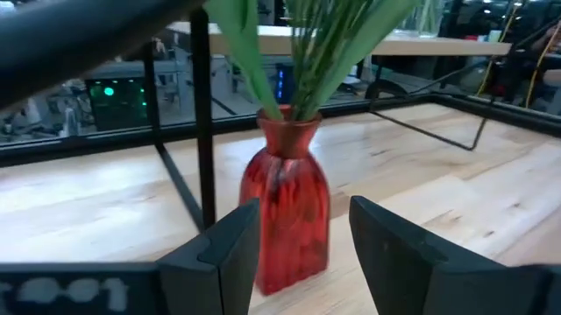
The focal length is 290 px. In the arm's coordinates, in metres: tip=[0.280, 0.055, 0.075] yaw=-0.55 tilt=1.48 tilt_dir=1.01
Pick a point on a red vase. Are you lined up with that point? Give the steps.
Red vase: at (289, 210)
Spot straight below the gripper: below the image
Gap right in the image ≈ -0.002 m
Gap up in the image ≈ 0.045 m
Image right, in the arm's axes = (cos(yaw), sin(yaw)) = (cos(-0.55), sin(-0.55)) = (0.853, -0.523)
Image up, in the arm's axes = (-sin(yaw), cos(yaw)) = (0.523, 0.853)
Move = gap right × image right + gap up × image up = -0.002 × (0.853, -0.523) + 0.045 × (0.523, 0.853) = (0.022, 0.039) m
Target = tip + move = (0.280, 0.055) + (0.022, 0.039) = (0.302, 0.094) m
Distance to move = √(0.022² + 0.039²) = 0.045 m
Lined up (within 0.02 m)? 0.045 ≥ 0.02, so no
